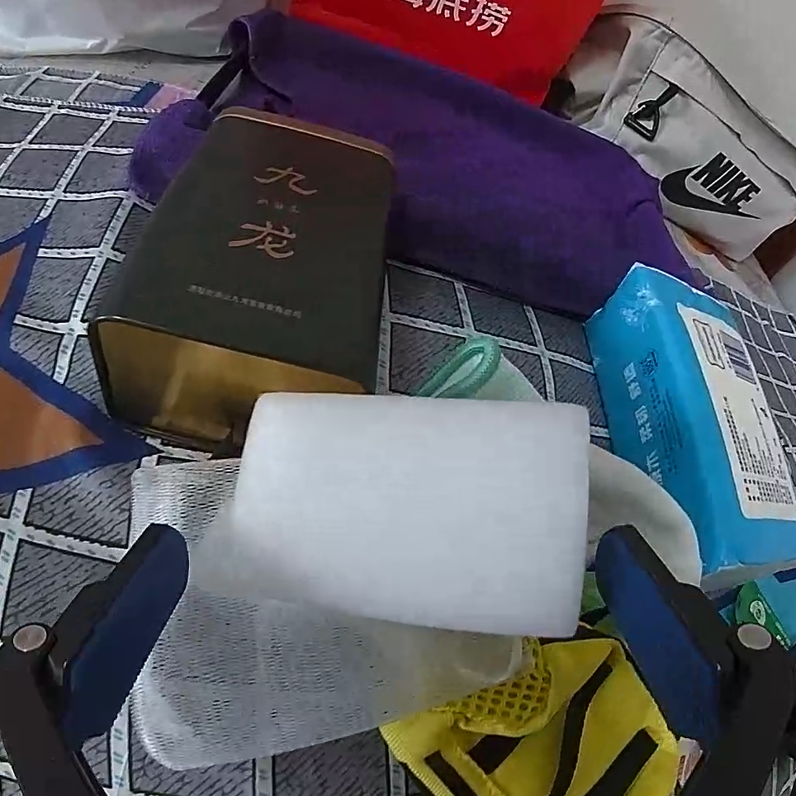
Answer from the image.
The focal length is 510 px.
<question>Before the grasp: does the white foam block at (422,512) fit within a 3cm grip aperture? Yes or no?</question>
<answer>no</answer>
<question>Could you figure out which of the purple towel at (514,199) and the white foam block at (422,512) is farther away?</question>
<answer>Of the purple towel at (514,199) and the white foam block at (422,512), the one with the larger depth is the purple towel.</answer>
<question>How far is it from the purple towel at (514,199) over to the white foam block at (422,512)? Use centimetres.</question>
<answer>The direct distance between the purple towel at (514,199) and the white foam block at (422,512) works out to 28.0cm.</answer>
